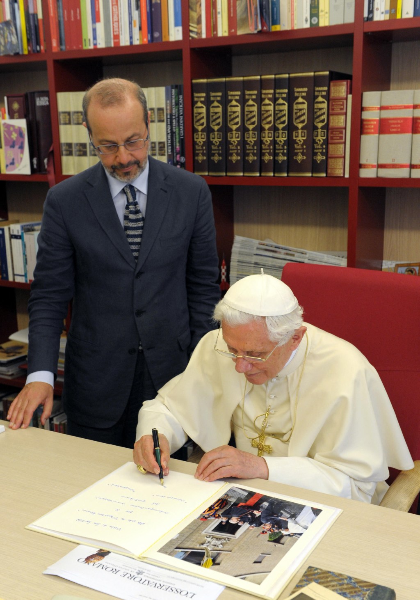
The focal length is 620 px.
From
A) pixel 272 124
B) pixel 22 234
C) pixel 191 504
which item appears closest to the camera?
pixel 191 504

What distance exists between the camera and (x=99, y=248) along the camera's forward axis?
2020 mm

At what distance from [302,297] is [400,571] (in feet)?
3.05

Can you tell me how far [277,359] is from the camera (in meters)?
1.54

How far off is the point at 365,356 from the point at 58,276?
1.03m

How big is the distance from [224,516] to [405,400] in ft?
2.50

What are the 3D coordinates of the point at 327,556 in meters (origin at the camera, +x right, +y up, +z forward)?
(0.21, -0.46, 1.10)

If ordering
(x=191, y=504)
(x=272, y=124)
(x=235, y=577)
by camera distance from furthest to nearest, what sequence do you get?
(x=272, y=124)
(x=191, y=504)
(x=235, y=577)

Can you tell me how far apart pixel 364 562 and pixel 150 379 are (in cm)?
118

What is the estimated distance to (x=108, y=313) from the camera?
2.08 metres

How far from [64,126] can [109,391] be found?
1.37 meters

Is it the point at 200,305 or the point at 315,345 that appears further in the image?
the point at 200,305

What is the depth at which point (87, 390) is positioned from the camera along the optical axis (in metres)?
2.14

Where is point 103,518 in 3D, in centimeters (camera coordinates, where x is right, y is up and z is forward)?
(-21, -43, 121)

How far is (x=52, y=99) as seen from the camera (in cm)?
287

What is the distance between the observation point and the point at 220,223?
283 cm

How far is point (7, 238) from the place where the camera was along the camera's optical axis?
3236mm

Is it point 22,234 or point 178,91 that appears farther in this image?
point 22,234

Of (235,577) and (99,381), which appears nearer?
(235,577)

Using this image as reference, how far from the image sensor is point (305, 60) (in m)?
2.63

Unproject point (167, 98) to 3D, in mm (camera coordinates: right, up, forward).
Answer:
(-181, 853, 2617)

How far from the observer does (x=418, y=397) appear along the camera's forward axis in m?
1.72

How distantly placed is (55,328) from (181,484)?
0.88m
